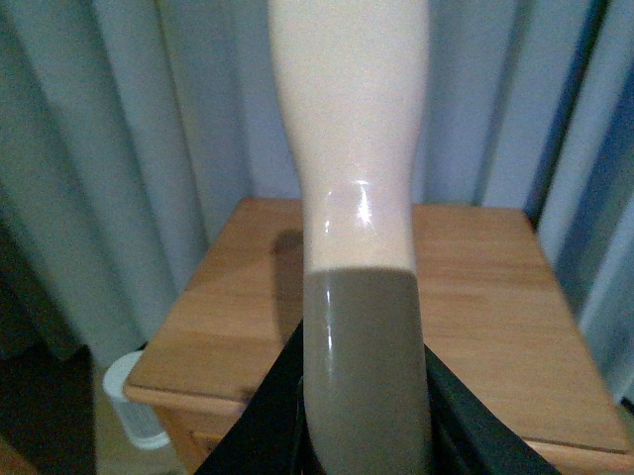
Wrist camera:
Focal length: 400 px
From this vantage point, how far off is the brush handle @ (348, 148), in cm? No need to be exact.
8 cm.
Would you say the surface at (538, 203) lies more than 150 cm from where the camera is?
No.
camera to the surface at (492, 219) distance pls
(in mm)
618 mm.
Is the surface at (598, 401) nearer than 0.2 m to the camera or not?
No.
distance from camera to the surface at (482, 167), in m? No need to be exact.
0.61 m.
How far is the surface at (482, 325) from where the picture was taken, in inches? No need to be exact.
18 in.
